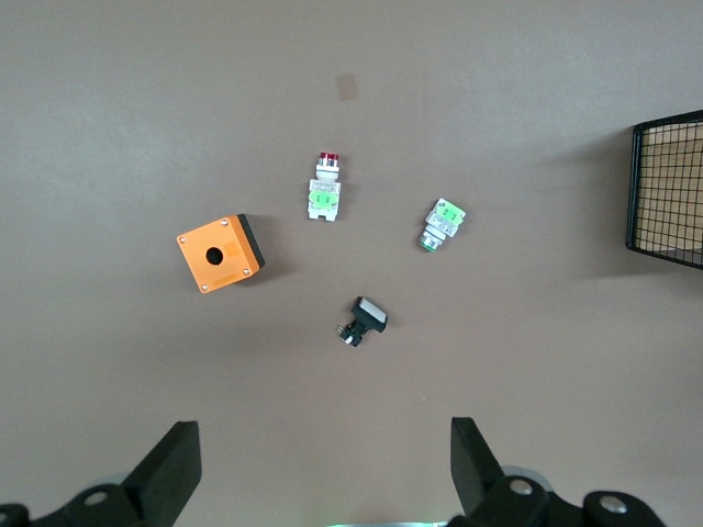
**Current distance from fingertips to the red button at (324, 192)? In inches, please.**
15.6 inches

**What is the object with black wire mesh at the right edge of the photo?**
It is a wire mesh basket, only partly in view.

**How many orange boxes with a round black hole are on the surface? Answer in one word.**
One

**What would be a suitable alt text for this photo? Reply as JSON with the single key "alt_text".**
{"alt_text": "Several small electrical-looking parts and a box lie scattered on a plain grey surface, with dark gripper parts at the bottom edge."}

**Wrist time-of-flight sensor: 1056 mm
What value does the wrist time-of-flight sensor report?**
1056 mm

